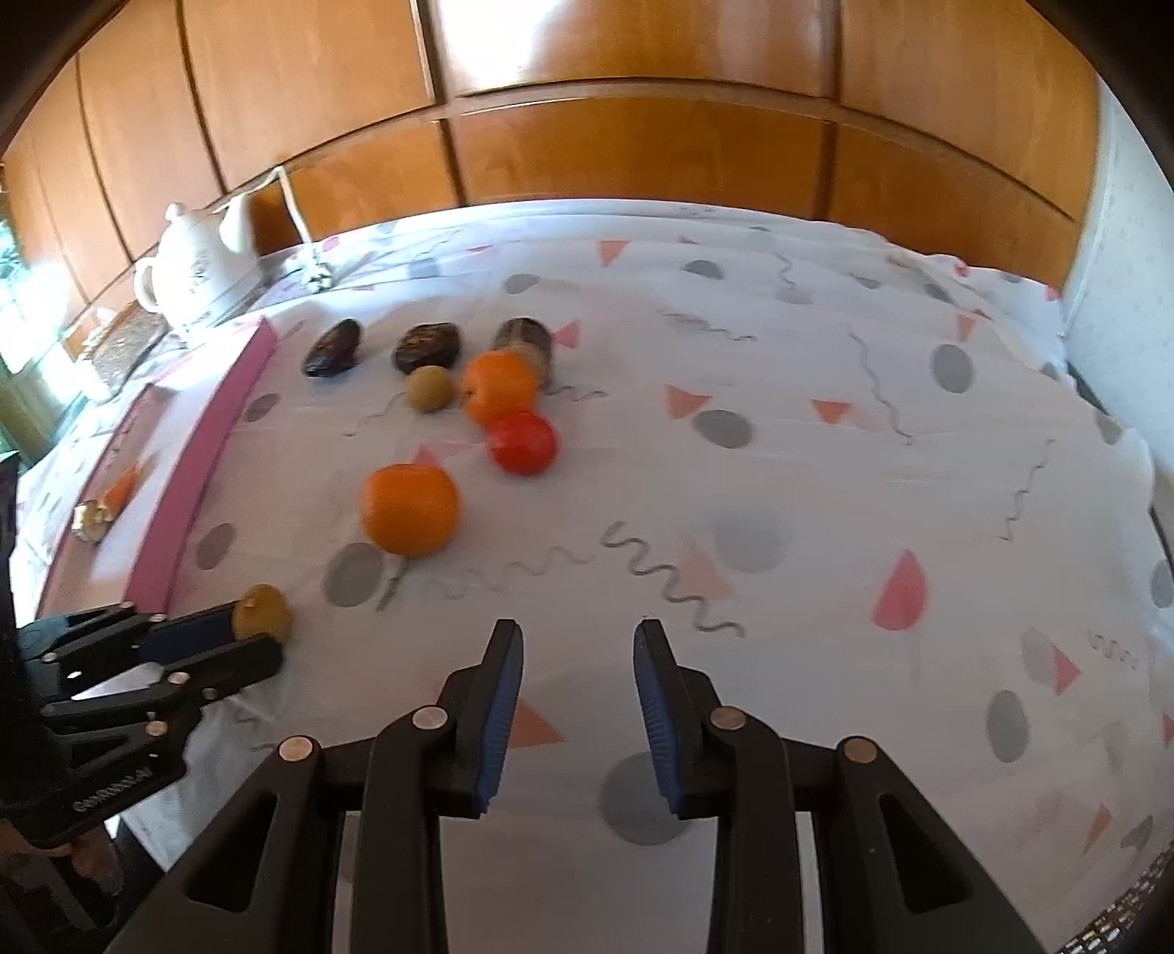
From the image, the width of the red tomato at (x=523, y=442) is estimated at 29 millimetres.
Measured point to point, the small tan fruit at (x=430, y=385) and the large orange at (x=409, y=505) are 96 millimetres apart.
